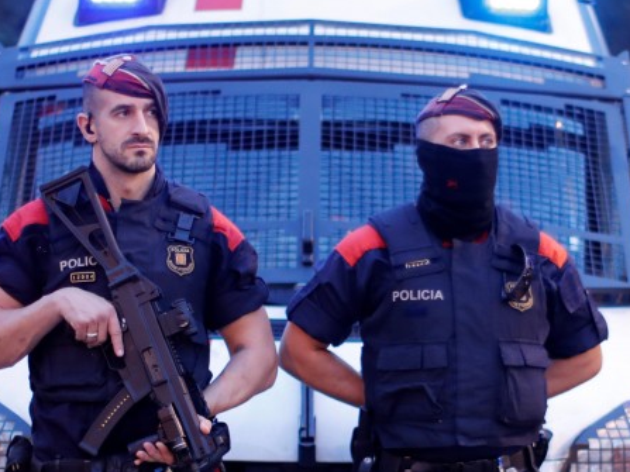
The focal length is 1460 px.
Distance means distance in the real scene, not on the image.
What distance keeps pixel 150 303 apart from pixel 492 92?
84.0 inches

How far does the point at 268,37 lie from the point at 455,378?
1937 millimetres

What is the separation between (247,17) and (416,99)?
81 cm

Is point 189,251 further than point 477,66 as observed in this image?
No

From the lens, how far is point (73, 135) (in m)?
5.26

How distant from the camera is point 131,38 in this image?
5.45 meters

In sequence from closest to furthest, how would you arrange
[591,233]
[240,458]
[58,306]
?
1. [58,306]
2. [240,458]
3. [591,233]

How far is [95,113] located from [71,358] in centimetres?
64

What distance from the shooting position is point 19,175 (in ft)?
17.0

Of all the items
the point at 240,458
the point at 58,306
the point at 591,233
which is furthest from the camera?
the point at 591,233

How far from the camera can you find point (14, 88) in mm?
5359

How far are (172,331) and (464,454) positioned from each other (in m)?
0.87

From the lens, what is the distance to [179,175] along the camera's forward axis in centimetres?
515

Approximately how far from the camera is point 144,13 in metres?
5.64

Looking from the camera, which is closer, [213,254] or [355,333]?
[213,254]

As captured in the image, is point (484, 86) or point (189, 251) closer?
point (189, 251)

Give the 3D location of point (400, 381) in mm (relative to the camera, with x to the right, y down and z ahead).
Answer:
(226, 382, 3851)

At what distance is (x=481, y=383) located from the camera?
151 inches

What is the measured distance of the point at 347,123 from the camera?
519 centimetres

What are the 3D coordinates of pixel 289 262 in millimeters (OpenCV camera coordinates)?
(-85, 90, 4890)

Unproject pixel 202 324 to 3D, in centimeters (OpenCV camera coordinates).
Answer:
(-30, 23, 383)

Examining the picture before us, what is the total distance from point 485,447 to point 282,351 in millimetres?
626

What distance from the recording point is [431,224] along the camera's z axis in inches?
155
